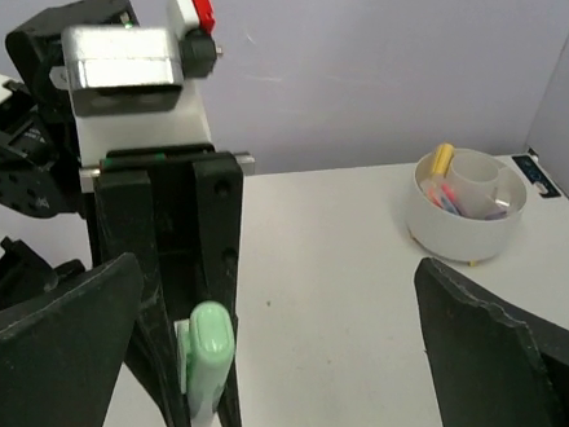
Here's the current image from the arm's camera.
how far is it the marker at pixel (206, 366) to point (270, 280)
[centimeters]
48.3
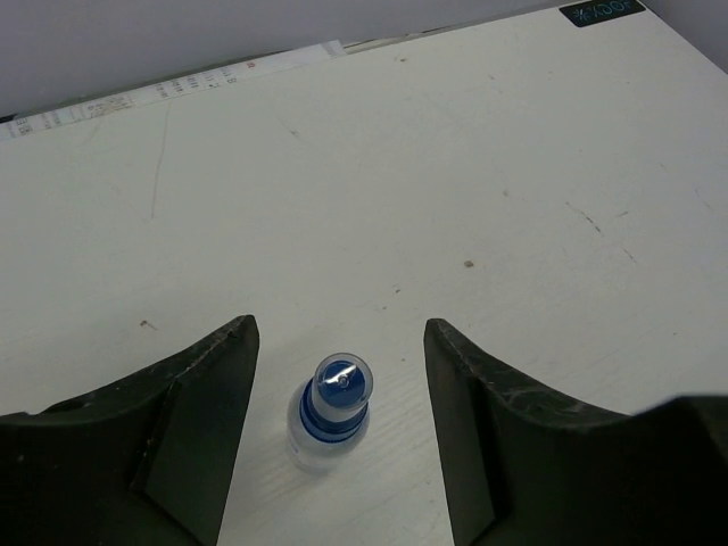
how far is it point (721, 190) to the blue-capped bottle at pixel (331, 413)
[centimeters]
41.3
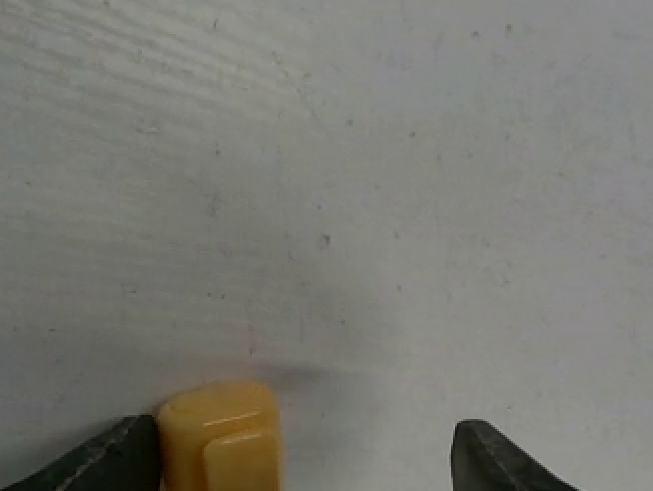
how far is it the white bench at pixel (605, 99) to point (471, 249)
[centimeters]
4.8
